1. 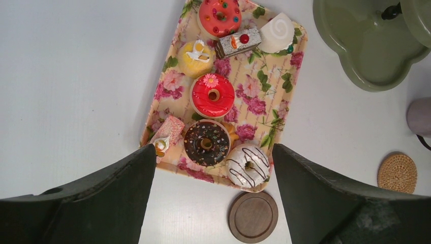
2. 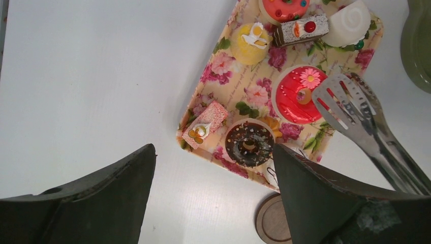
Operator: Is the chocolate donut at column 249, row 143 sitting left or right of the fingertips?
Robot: Right.
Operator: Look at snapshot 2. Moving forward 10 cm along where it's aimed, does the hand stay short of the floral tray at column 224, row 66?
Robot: Yes.
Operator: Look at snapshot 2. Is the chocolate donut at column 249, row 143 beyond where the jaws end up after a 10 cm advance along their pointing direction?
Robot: No.
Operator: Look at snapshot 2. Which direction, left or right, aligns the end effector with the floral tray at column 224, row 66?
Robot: Right.
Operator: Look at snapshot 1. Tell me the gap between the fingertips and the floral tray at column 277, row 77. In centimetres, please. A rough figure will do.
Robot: 27 cm.
